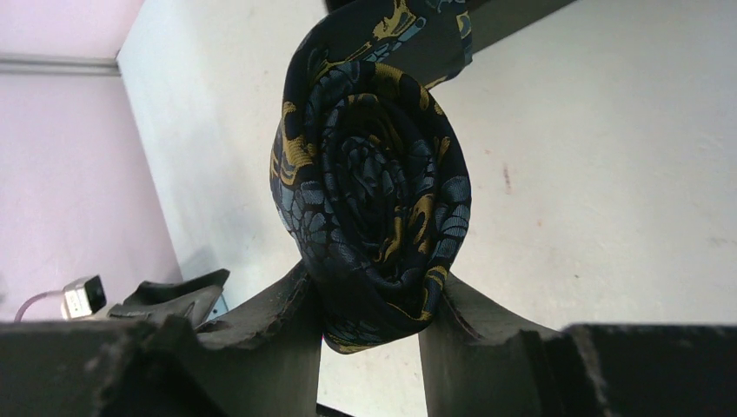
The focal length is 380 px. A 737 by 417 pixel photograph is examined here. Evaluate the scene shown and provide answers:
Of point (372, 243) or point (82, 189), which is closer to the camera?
point (372, 243)

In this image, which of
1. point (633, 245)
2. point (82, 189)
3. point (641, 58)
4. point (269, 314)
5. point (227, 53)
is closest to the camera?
point (269, 314)

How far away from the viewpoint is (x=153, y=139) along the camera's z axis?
76.4cm

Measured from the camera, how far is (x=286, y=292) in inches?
3.80

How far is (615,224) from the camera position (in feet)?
0.782

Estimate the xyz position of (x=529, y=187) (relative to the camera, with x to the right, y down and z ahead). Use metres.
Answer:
(0.114, -0.016, 0.270)

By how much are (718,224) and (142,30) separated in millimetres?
841

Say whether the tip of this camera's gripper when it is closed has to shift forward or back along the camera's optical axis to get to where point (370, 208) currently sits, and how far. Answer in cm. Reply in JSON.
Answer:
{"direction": "back", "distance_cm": 3.7}

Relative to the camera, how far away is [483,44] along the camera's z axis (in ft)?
0.859

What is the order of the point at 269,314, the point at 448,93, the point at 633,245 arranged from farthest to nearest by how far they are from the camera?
the point at 448,93 → the point at 633,245 → the point at 269,314

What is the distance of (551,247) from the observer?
269 millimetres

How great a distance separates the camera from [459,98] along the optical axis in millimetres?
291

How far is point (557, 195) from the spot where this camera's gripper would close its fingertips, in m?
0.171

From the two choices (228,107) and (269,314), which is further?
(228,107)

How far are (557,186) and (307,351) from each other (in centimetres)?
22.3

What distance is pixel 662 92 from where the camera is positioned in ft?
0.682

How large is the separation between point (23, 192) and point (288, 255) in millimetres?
616

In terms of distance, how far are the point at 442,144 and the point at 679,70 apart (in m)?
0.176

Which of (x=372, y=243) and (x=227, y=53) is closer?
(x=372, y=243)

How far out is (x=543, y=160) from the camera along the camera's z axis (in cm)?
25.9

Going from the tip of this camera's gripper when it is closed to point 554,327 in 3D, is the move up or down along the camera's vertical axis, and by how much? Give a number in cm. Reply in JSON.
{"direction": "down", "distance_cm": 7.2}

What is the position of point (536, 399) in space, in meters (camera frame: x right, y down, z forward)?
(0.019, 0.022, 0.042)

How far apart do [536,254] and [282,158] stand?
236 mm

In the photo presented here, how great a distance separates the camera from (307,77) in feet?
0.344

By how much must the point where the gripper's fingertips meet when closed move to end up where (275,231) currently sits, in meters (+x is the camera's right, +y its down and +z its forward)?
(-0.134, 0.013, 0.372)

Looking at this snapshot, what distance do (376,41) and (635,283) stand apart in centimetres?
22.8

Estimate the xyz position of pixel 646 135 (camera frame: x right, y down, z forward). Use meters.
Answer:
(0.161, -0.043, 0.217)
